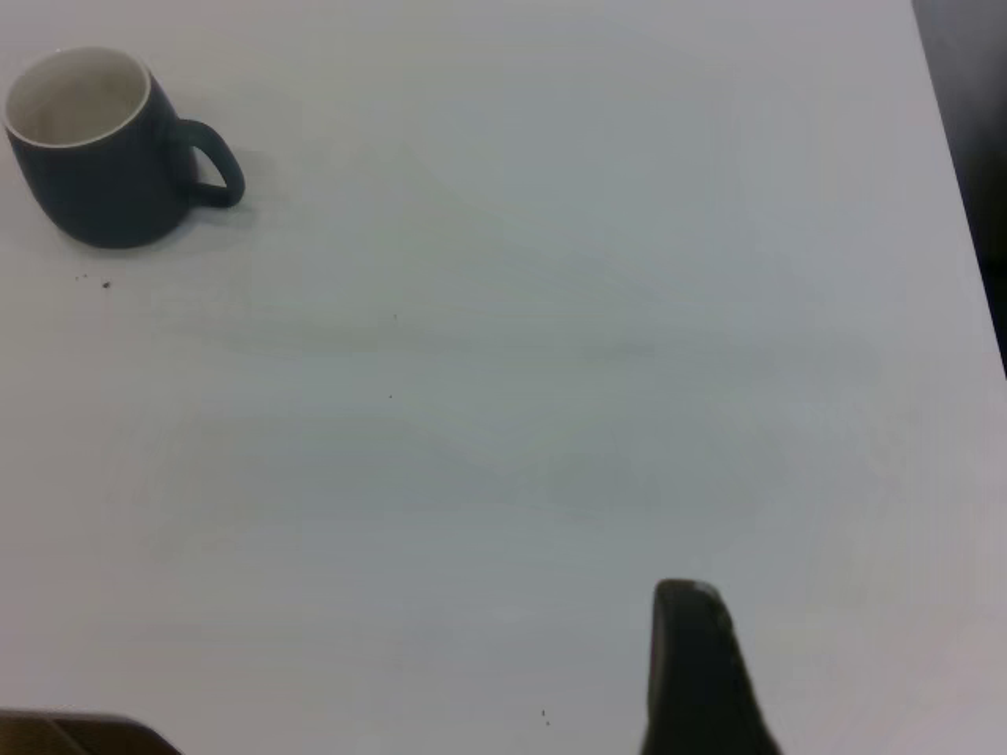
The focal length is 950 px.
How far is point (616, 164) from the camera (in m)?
0.619
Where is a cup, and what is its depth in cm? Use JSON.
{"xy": [103, 145], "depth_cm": 51.9}
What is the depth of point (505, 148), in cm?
62.7
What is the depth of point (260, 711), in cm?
45.0
